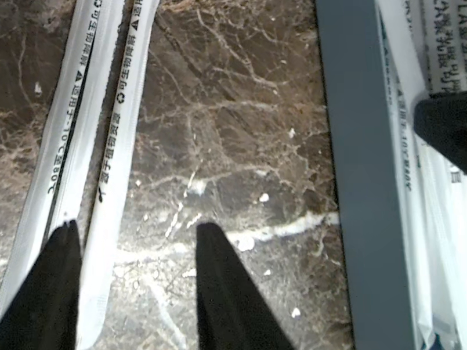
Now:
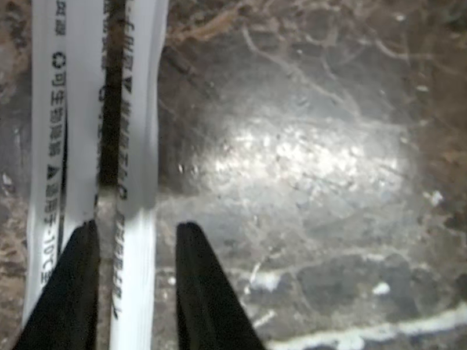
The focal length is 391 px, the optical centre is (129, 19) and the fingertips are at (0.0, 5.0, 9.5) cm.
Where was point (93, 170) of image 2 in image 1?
[103, 85]
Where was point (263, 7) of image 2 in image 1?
[208, 0]
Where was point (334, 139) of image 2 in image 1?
[240, 85]
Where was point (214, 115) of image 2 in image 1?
[177, 60]
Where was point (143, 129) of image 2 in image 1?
[139, 61]
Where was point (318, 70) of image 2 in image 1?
[233, 41]
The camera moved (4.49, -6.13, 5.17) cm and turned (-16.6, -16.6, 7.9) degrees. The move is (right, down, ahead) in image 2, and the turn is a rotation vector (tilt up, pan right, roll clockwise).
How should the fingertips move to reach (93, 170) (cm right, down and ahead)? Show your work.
In image 1: (103, 85)
Lens distortion: small
With the camera's turn undone = (103, 85) rotated by (16.6, 16.6, -7.9) degrees = (220, -34)
Shift in y = -34 - 170 = -204 px
Pixels from centre = -34 - 19 = -53 px
Depth = (focal length * move down - pixels from centre * move ahead) / shift = (391 * (-6.13) - (-53) * 5.17) / (-204) = (-2396.83 - (-274.01)) / (-204) = -2122.82 / (-204) = 10.4 cm
Right of the camera ~ -1.0 cm
Down from the camera ~ 3.8 cm
From the fingertips = (right, down, depth) - fingertips = (-1.0, 3.8, 10.4) - (0.0, 5.0, 9.5) = (-1.0, -1.2, 0.9) cm
Between the fingers? maybe
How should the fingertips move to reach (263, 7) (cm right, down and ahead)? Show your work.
In image 1: (208, 0)
Lens distortion: small
With the camera's turn undone = (208, 0) rotated by (16.6, 16.6, -7.9) degrees = (335, -150)
Shift in y = -150 - 7 = -157 px
Pixels from centre = -150 - 19 = -169 px
Depth = (focal length * move down - pixels from centre * move ahead) / shift = (391 * (-6.13) - (-169) * 5.17) / (-157) = (-2396.83 - (-873.73)) / (-157) = -1523.1 / (-157) = 9.7 cm
Right of the camera = (x - centre x) * depth / focal length = (263 - 129) * 9.7 / 391 = 3.3 cm
Down from the camera = (y - centre y) * depth / focal length = (7 - 19) * 9.7 / 391 = -0.3 cm
From the fingertips = (right, down, depth) - fingertips = (3.3, -0.3, 9.7) - (0.0, 5.0, 9.5) = (3.3, -5.3, 0.2) cm
Between the fingers? no
